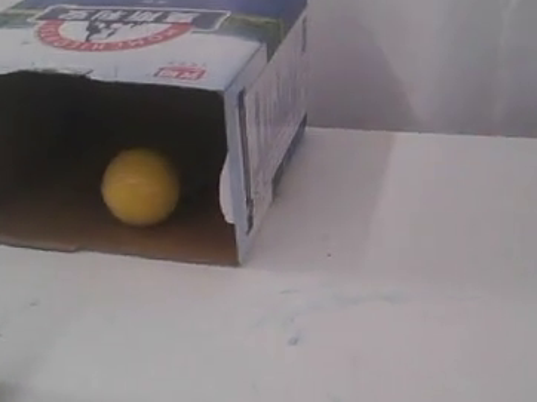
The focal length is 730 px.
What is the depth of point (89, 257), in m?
0.56
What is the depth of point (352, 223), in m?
0.57
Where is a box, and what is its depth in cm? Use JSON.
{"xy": [86, 71], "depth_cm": 47.9}
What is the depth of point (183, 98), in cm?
68.8
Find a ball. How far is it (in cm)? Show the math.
Location: (140, 183)
Edges: (101, 187), (178, 187)
Size in pixels = 178 - 101 = 77 px
Real size ≈ 6.0 cm
Depth = focal length · real size / size in pixels = 730 · 6.0 / 77 = 56.9 cm
